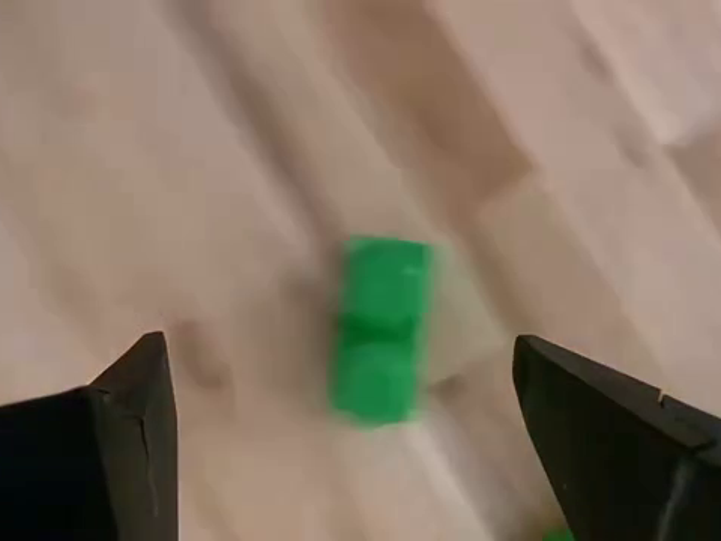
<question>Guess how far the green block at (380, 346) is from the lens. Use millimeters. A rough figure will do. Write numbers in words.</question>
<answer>One hundred fifty-nine millimetres.</answer>
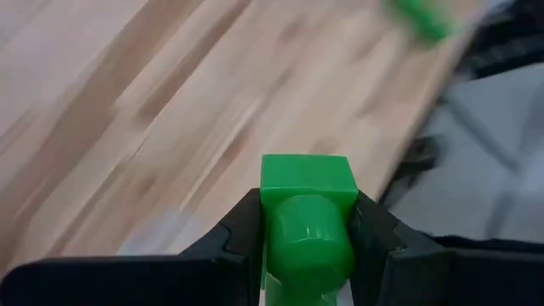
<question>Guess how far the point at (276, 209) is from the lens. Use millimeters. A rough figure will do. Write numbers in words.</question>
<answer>Ninety millimetres.</answer>
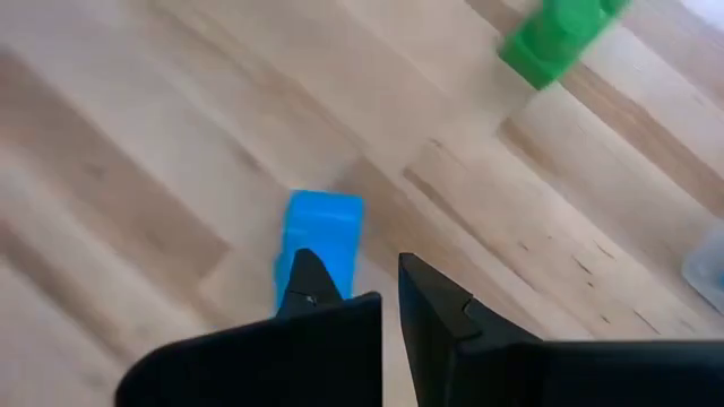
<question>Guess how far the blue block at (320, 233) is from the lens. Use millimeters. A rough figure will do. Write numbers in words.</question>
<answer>One hundred fifty-seven millimetres.</answer>
